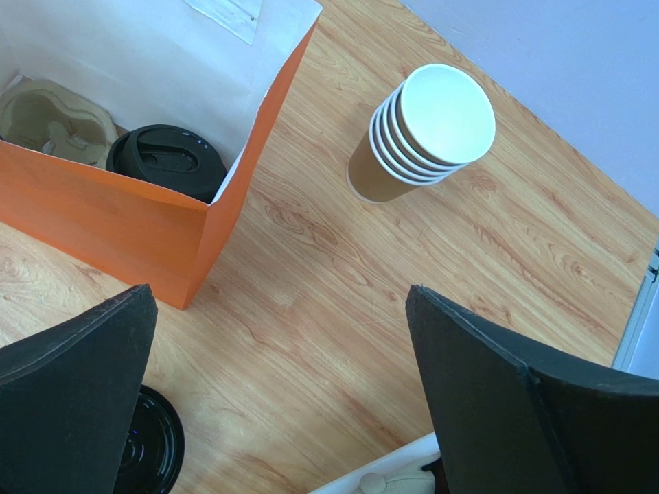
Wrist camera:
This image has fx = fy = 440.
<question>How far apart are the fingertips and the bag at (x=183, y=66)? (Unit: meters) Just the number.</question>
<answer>0.195</answer>
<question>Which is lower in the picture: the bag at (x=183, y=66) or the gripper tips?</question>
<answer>the gripper tips</answer>
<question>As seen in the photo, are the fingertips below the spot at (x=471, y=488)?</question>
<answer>no</answer>
